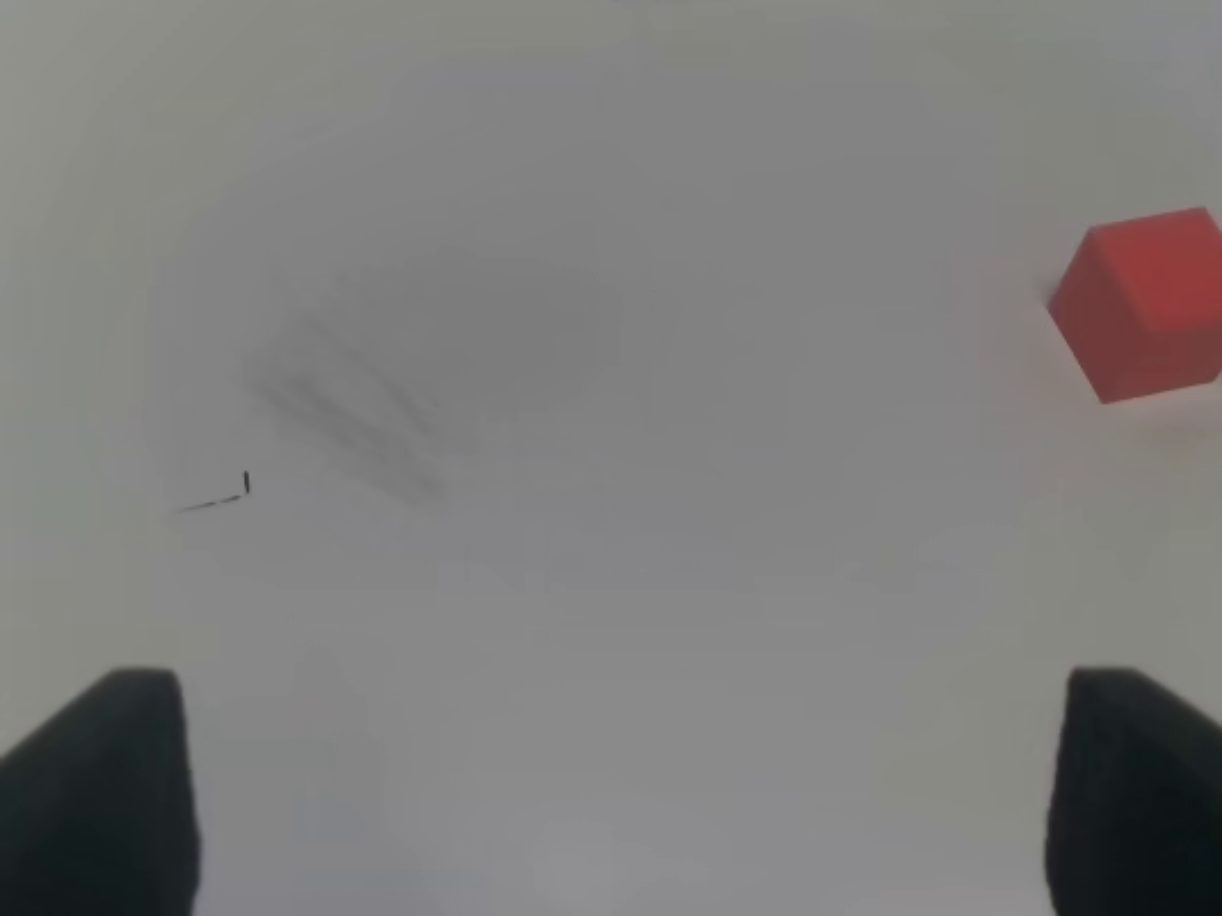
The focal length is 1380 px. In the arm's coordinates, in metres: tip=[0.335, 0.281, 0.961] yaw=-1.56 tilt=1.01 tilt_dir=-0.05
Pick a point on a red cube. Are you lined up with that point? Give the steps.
Red cube: at (1156, 304)
Where the gripper would land if it went straight down: below the image
Offset right in the image ≈ 0.181 m
Offset up in the image ≈ 0.201 m
Image right, in the arm's axes = (cos(yaw), sin(yaw)) = (cos(-1.56), sin(-1.56)) = (0.011, -1.000)
Image up, in the arm's axes = (-sin(yaw), cos(yaw)) = (1.000, 0.011)
Move = offset right × image right + offset up × image up = 0.181 × (0.011, -1.000) + 0.201 × (1.000, 0.011) = (0.203, -0.179) m
Target = tip + move = (0.335, 0.281) + (0.203, -0.179) = (0.538, 0.102) m
Distance to move = √(0.203² + (-0.179)²) = 0.271 m
Lined up (within 0.02 m)? 0.271 ≥ 0.02, so no
